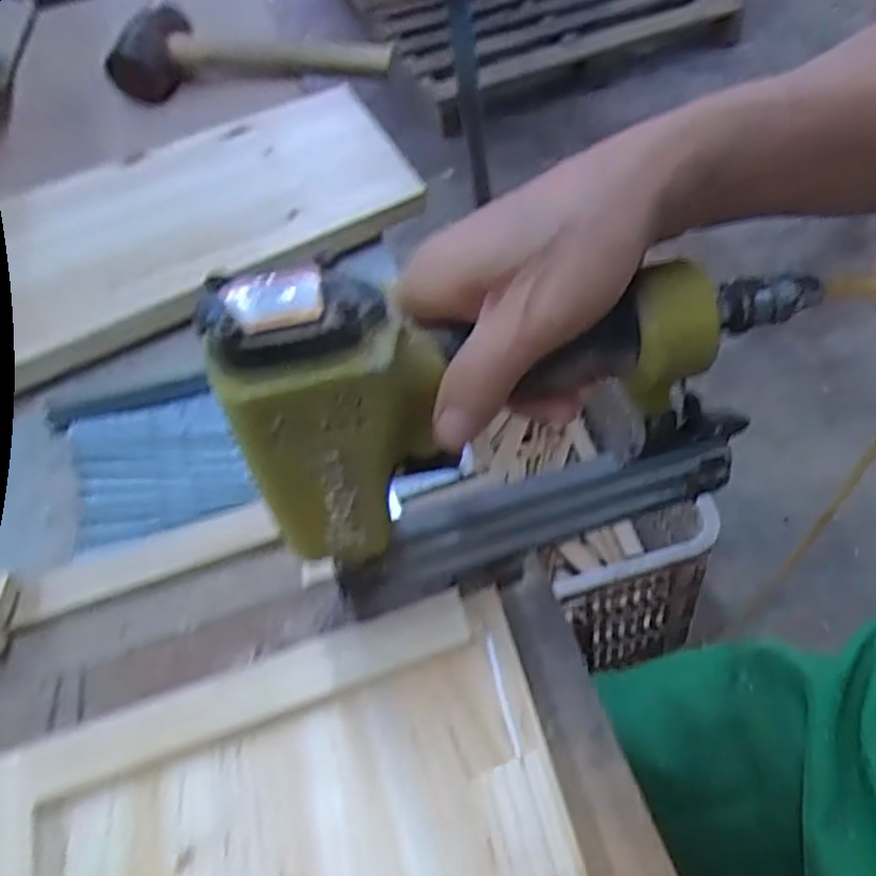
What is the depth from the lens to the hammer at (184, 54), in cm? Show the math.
Opposite edges: (109, 79), (391, 45)
Real size across the line of sight ≈ 29.5 cm
Size in the image = √((391 − 109)² + (79 − 45)²) = 284 px
Focal length ≈ 730 px
Distance from the camera = focal length × real size ÷ size in the image = 730 × 29.5 ÷ 284 = 75.8 cm
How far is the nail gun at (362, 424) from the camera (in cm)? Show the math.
Opposite edges: (198, 303), (821, 299)
Real size across the line of sight ≈ 26.2 cm
Size in the image = √((821 − 198)² + (303 − 299)²) = 623 px
Distance from the camera = focal length × real size ÷ size in the image = 730 × 26.2 ÷ 623 = 30.7 cm
